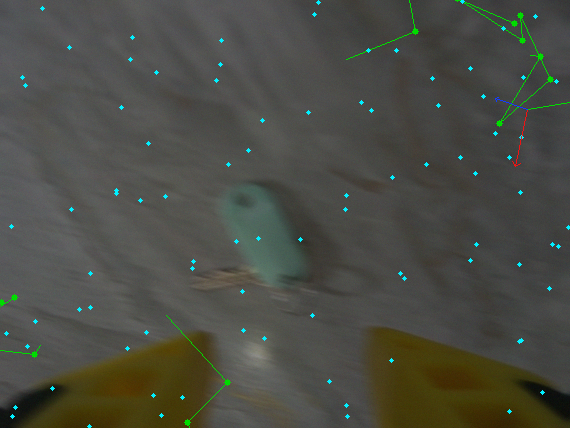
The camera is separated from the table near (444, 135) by 14.2 centimeters.
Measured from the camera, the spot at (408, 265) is 15.7 centimeters away.
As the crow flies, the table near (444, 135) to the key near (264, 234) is 8.5 centimeters.
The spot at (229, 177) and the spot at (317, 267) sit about 5.5 centimeters from each other.
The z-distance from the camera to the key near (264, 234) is 14.7 centimeters.
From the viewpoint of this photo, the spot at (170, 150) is 14.0 centimeters away.
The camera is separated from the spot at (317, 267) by 15.6 centimeters.
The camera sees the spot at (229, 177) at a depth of 14.4 centimeters.
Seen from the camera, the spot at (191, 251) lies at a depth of 15.2 centimeters.
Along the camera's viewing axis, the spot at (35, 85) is 13.1 centimeters out.
